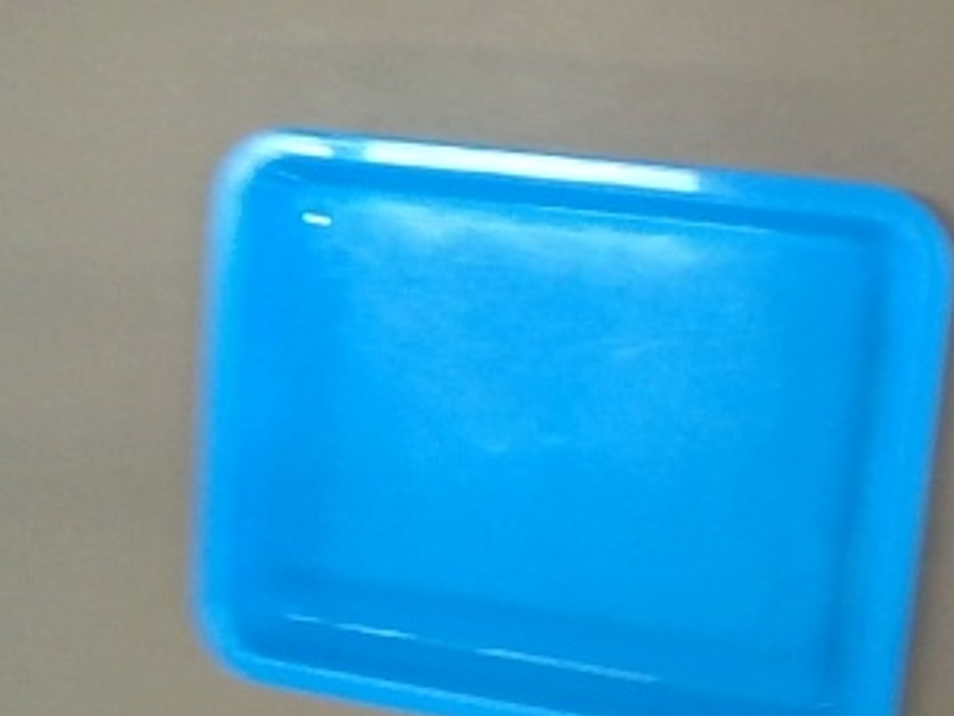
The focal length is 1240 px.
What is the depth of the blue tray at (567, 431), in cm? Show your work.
Real size ≈ 33.3 cm
Opposite edges: (206, 413), (926, 494)
Apparent size = sqrt((926 - 206)^2 + (494 - 413)^2) = 725 px
Distance = focal length * real size / apparent size = 1240 * 33.3 / 725 = 57.0 cm
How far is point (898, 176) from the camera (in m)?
0.53
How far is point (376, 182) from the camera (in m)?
0.57
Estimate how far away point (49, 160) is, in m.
0.61
